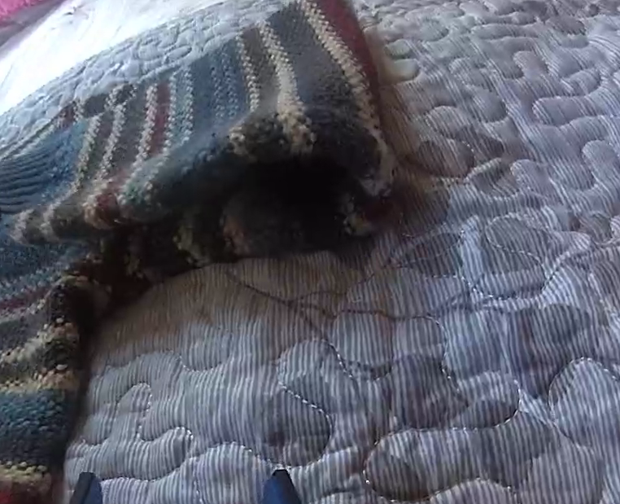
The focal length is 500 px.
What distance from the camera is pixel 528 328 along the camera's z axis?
133 millimetres

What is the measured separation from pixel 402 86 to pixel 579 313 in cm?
13.4

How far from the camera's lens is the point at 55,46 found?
21.07 inches

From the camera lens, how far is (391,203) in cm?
18.3

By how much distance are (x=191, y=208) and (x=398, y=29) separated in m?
0.16

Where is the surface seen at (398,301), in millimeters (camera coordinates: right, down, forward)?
(27, 14, 152)

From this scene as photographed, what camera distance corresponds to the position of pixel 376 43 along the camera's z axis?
25.6cm

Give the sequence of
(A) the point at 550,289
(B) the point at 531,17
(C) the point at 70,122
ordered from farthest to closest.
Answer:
(C) the point at 70,122, (B) the point at 531,17, (A) the point at 550,289

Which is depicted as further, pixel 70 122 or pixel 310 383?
pixel 70 122

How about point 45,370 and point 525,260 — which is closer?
point 525,260

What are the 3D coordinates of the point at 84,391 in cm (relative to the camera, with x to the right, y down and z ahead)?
(-8.6, 5.3, 17.3)

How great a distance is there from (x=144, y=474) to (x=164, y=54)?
31.1 centimetres

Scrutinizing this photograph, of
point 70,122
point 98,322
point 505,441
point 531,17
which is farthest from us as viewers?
point 70,122

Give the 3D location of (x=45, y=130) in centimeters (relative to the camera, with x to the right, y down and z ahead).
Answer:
(-18.8, -9.9, 32.8)

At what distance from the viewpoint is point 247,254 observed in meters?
0.19

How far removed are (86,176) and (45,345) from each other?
0.363ft

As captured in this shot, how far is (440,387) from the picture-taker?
0.424ft

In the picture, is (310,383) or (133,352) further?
(133,352)

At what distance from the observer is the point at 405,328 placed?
0.474 feet

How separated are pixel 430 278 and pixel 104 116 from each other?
22.9cm

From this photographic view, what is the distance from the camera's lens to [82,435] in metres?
0.16

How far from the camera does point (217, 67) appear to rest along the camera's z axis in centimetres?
26.3

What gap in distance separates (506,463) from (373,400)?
4.1cm
